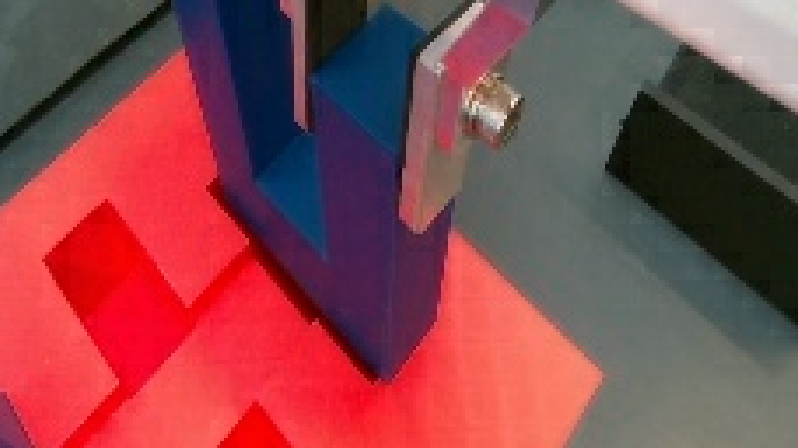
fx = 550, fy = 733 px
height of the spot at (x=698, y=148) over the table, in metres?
0.04
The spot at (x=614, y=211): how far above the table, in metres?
0.00
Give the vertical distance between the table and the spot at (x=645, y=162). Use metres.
0.02
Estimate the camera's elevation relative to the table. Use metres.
0.25
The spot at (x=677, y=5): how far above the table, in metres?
0.21
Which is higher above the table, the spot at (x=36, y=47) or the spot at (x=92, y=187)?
spot at (x=92, y=187)
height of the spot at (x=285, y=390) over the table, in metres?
0.05
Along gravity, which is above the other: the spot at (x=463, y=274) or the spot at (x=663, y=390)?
spot at (x=463, y=274)
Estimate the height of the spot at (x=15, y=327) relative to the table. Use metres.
0.05
